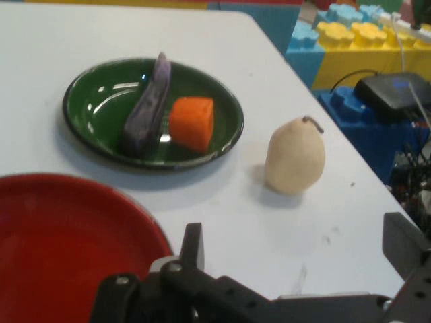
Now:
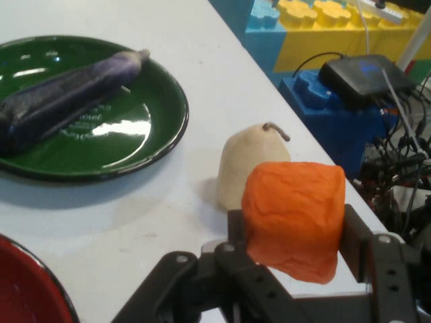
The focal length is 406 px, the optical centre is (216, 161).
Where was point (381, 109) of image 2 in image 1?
[412, 122]
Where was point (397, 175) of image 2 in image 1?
[426, 182]
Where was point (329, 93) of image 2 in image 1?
[363, 107]
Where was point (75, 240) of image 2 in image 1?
[160, 200]
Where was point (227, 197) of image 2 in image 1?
[274, 175]
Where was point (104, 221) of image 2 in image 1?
[181, 189]
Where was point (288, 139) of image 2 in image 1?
[322, 131]
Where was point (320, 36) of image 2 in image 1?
[356, 56]
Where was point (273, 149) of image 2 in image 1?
[310, 137]
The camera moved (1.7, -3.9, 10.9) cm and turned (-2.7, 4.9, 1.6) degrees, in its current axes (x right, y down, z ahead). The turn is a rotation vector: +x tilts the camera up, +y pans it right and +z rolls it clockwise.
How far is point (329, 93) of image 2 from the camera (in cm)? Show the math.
Same point in image 1: (363, 107)
Lens distortion: small
Corrected for the turn = (363, 107) rotated by (2.7, -4.9, -1.6) degrees = (324, 86)
Shift in y = 86 - 93 = -7 px, too small to triangulate
Depth ≈ 100.4 cm
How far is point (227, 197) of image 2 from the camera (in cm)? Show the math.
Same point in image 1: (274, 175)
Lens distortion: small
Corrected for the turn = (274, 175) rotated by (2.7, -4.9, -1.6) degrees = (239, 155)
Shift in y = 155 - 197 = -42 px
Pixels from centre = 155 - 161 = -6 px
Depth = (focal length · move down - pixels from centre · move ahead) / shift = (406 · (-3.9) - (-6) · 10.9) / (-42) = (-1583.4 - (-65.4)) / (-42) = -1518 / (-42) = 36.1 cm
